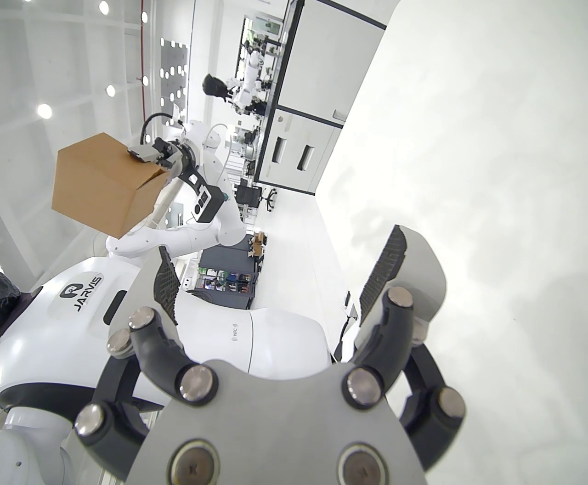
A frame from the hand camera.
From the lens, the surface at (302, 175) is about 107 cm away.
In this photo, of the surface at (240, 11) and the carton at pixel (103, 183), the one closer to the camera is the carton at pixel (103, 183).
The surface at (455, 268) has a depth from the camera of 28 cm.
